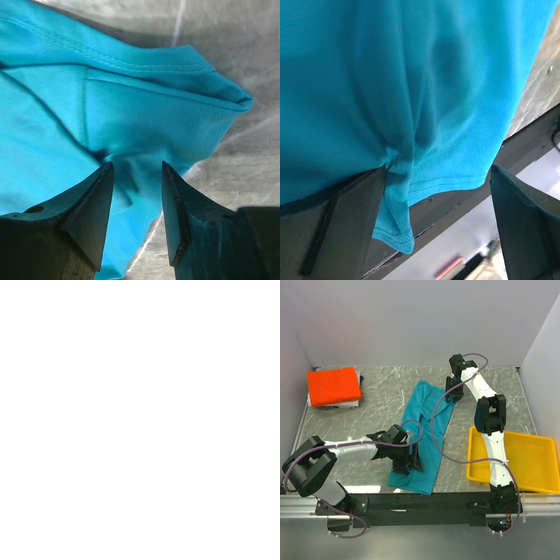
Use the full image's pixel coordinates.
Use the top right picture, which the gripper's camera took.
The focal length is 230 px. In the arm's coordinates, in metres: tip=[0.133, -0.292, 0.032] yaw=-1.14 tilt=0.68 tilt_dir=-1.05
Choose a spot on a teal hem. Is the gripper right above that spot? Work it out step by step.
Teal hem: at (396, 233)
Where the gripper would land: (426, 158)
Error right in the image ≈ -0.038 m
Error up in the image ≈ -0.042 m
Image right, in the arm's axes = (cos(yaw), sin(yaw)) = (cos(-1.14), sin(-1.14)) = (0.418, -0.909)
Image up, in the arm's axes = (-sin(yaw), cos(yaw)) = (0.909, 0.418)
Move = error right × image right + error up × image up = -0.038 × (0.418, -0.909) + (-0.042) × (0.909, 0.418) = (-0.054, 0.017) m
Target = tip + move = (0.133, -0.292) + (-0.054, 0.017) = (0.079, -0.275) m
Length of the move = √((-0.054)² + 0.017²) = 0.057 m
Lined up (within 0.02 m)? 0.057 ≥ 0.02, so no
